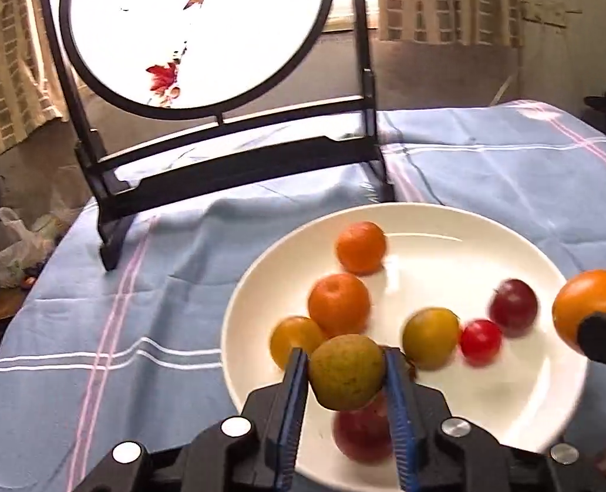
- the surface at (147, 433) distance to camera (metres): 0.21
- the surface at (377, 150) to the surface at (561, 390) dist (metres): 0.31
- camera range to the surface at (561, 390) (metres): 0.16
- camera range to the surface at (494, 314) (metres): 0.22
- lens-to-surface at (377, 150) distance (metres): 0.39
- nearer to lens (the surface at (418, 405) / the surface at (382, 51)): surface at (418, 405)
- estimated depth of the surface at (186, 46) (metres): 0.33
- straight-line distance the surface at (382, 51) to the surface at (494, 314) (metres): 0.98
